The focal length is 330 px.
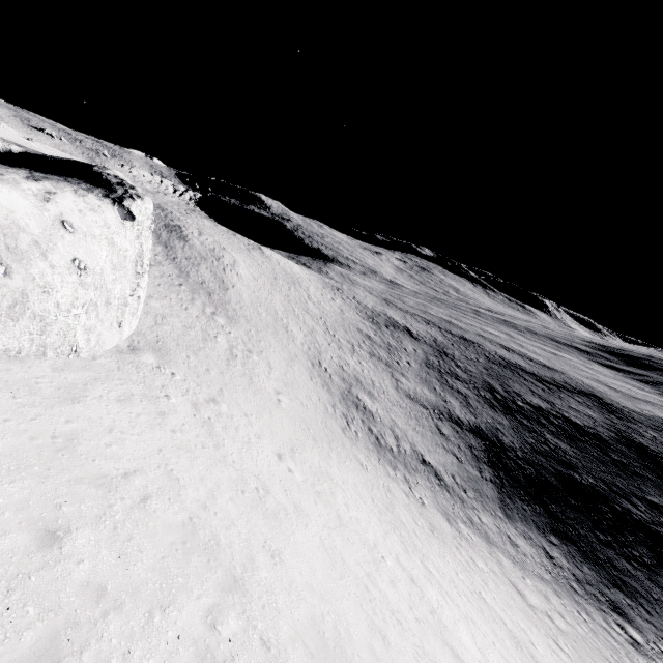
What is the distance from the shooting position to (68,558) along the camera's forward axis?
6387mm

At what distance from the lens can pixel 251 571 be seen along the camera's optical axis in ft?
30.4

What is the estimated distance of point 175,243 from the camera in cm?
3644

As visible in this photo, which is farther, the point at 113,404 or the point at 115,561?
the point at 113,404

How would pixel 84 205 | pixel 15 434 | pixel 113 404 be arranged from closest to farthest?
1. pixel 15 434
2. pixel 113 404
3. pixel 84 205

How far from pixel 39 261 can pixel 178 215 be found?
124 ft

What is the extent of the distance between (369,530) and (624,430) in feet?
208

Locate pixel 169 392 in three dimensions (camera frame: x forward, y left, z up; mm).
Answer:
(16188, 7917, -2959)

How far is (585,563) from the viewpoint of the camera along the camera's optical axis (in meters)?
30.3

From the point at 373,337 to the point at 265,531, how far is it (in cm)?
4843

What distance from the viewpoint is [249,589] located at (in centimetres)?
859

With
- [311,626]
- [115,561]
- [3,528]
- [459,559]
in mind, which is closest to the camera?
[3,528]

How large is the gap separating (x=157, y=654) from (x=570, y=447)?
190 feet

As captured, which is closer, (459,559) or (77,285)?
(77,285)

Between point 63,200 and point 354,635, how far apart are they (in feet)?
60.5

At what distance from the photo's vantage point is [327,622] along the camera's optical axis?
944 cm

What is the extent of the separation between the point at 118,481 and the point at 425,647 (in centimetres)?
1169

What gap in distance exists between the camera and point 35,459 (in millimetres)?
7977

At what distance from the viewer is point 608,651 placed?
859 inches

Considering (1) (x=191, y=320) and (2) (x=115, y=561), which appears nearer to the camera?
(2) (x=115, y=561)

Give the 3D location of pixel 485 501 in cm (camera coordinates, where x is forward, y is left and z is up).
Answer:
(3375, -1566, -1735)

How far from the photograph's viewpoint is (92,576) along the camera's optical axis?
251 inches

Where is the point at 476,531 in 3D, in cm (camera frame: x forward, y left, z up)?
(2878, -1255, -1740)
